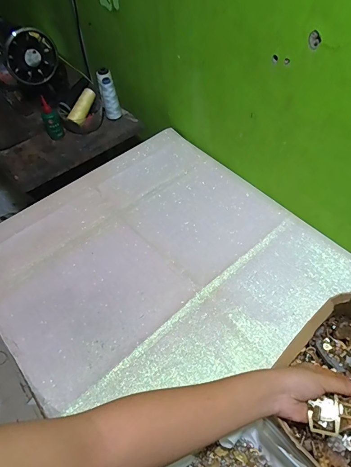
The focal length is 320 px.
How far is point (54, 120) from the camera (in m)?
0.847
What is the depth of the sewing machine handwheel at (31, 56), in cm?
85.2
